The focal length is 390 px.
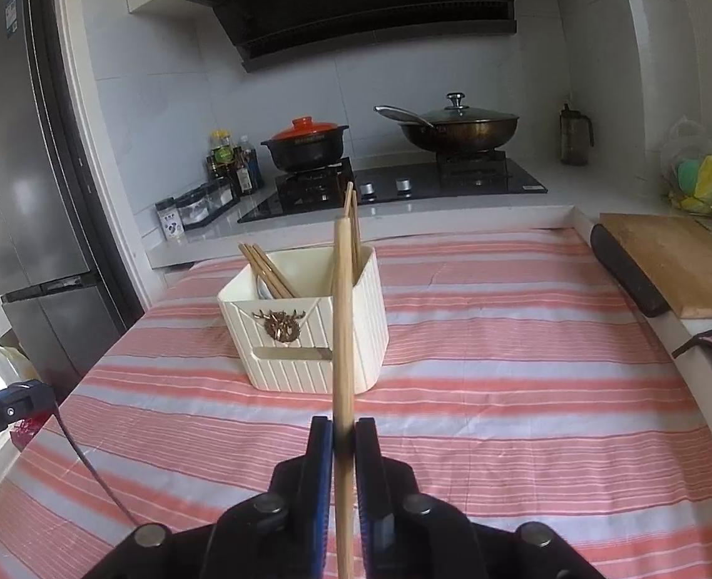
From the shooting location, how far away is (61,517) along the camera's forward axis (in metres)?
0.278

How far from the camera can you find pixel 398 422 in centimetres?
36.3

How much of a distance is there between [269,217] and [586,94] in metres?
1.005

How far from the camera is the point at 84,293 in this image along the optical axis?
0.963m

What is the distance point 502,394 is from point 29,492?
595 millimetres

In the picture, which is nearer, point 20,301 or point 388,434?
point 388,434

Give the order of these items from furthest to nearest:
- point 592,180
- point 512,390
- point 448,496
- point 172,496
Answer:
1. point 592,180
2. point 512,390
3. point 172,496
4. point 448,496

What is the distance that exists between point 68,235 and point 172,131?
44.7cm

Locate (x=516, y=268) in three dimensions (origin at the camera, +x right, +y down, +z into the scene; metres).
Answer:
(0.266, -0.039, 0.600)

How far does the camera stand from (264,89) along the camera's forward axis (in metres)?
1.218

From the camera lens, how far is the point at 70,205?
2.691 feet

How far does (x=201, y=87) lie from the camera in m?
1.188

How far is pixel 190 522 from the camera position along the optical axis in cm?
28.3

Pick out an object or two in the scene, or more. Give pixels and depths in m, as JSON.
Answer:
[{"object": "cream holder", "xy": [310, 330], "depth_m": 0.377}]

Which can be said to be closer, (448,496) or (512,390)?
(448,496)

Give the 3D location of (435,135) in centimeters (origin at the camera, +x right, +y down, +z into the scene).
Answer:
(19.2, -37.1, 85.9)

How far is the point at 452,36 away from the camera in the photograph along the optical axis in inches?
40.66

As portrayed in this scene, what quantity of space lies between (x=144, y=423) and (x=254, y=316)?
0.715 feet
